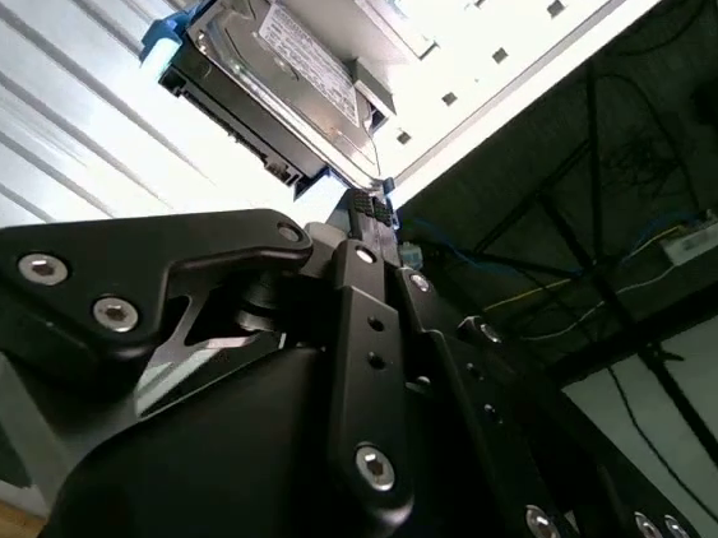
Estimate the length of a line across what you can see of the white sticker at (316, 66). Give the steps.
True size ≈ 6.0 cm
Edges: (266, 17), (356, 105)
Size in pixels = √((356 − 266)² + (105 − 17)²) = 126 px
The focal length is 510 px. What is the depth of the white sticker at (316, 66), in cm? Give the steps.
Distance = focal length × true size / size in pixels = 510 × 6.0 / 126 = 24.3 cm
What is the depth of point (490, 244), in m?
1.38
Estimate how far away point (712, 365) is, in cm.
133.4
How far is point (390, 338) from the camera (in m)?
0.09
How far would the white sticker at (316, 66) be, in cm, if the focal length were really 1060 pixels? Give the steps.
Distance = focal length × true size / size in pixels = 1060 × 6.0 / 126 = 50.5 cm
